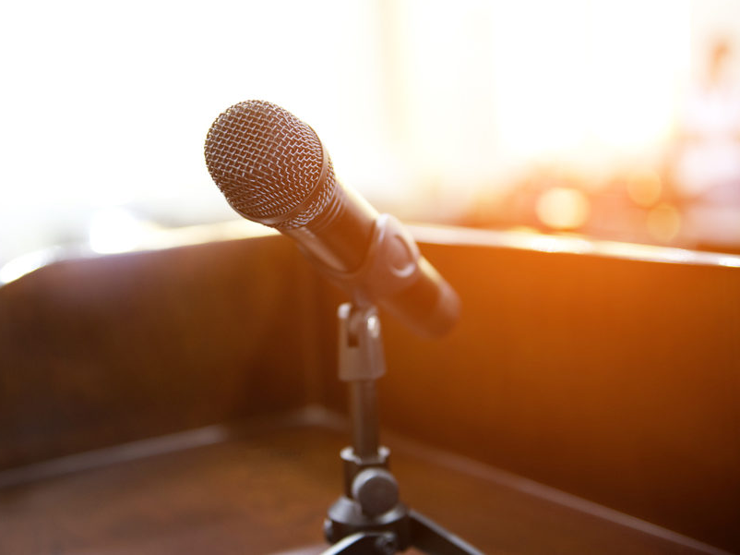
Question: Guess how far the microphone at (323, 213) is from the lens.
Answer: 0.518 meters

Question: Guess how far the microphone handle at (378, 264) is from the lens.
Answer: 0.546 meters

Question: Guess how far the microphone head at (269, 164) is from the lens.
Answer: 0.488 meters

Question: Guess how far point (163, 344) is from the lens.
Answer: 0.809 meters

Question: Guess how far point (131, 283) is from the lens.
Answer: 0.799 meters

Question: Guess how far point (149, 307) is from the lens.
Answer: 0.805 meters

